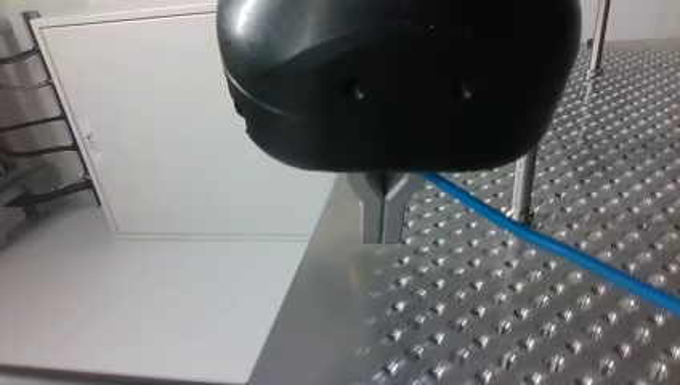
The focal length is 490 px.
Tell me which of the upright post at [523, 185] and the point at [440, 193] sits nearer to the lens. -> upright post at [523, 185]
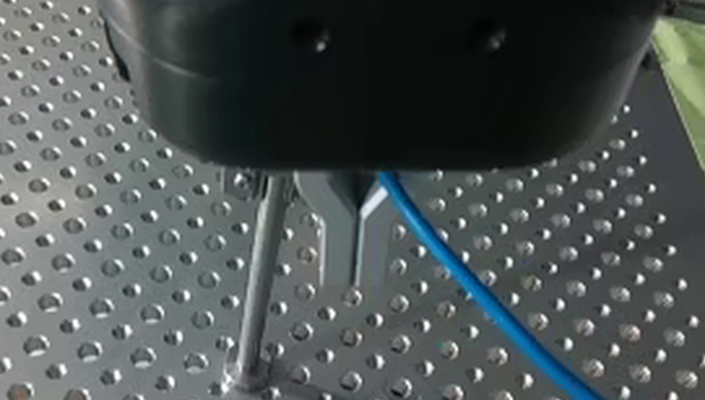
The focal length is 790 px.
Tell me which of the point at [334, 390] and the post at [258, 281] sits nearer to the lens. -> post at [258, 281]
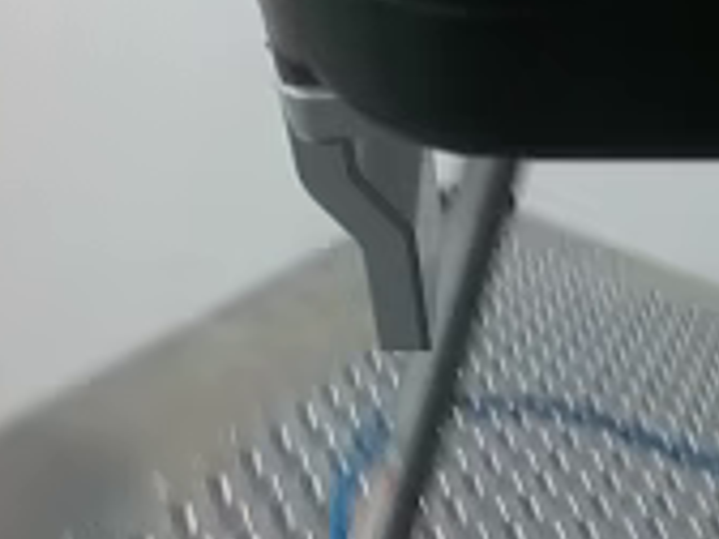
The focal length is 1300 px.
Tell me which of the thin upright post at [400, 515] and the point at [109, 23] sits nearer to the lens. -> thin upright post at [400, 515]
